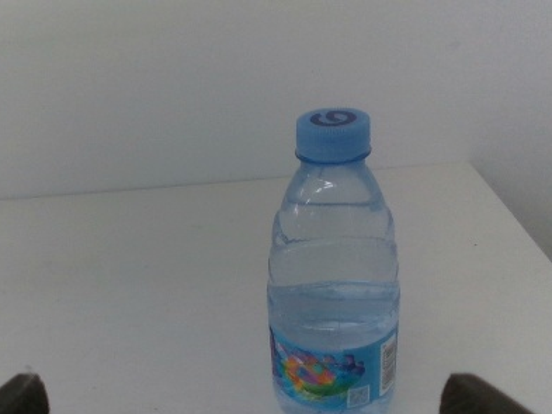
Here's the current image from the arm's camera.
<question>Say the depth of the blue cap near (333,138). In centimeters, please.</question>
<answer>25.1 cm</answer>
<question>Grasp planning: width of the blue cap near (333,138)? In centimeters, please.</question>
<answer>2.9 cm</answer>
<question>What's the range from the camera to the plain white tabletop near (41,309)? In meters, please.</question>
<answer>0.465 m</answer>
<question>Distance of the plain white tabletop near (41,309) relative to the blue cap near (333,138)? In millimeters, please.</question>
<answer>287 mm</answer>
